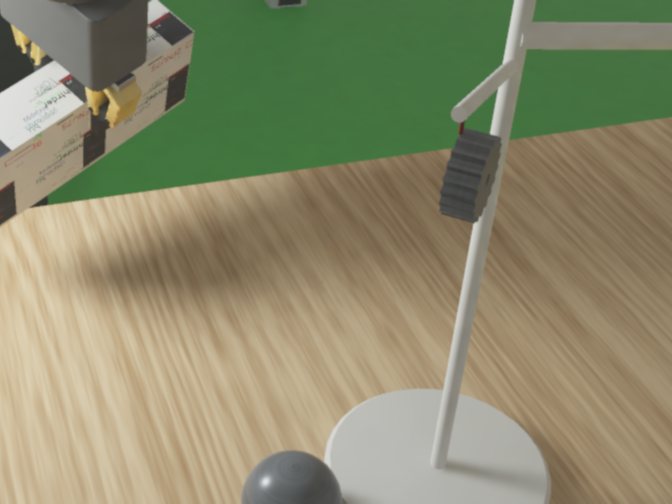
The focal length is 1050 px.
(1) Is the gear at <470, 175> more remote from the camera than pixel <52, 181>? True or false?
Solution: false
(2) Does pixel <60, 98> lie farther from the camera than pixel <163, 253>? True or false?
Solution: false
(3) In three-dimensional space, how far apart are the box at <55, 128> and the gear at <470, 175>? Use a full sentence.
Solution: The estimated distance from the gear at <470, 175> to the box at <55, 128> is 37.6 cm.
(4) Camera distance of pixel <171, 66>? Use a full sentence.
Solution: The range from the camera to pixel <171, 66> is 76.5 cm.
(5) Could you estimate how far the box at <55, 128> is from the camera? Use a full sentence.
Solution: The distance from the camera to the box at <55, 128> is 69.5 cm.
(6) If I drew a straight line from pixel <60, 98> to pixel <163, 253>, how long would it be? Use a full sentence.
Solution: The straight-line distance between pixel <60, 98> and pixel <163, 253> is 16.1 cm.
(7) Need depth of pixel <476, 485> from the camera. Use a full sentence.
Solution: The z-distance from the camera to pixel <476, 485> is 62.6 cm.
